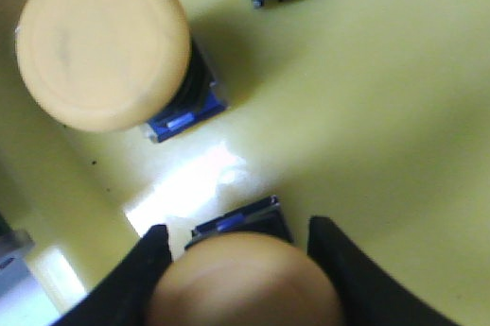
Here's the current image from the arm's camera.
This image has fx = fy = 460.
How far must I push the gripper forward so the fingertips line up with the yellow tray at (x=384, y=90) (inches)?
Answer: 2.5 inches
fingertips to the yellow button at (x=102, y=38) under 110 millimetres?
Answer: yes
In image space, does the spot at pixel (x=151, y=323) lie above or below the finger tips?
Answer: below
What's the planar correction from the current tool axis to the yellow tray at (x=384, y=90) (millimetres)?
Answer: right by 49 millimetres; up by 26 millimetres
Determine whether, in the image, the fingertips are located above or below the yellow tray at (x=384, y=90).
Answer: below
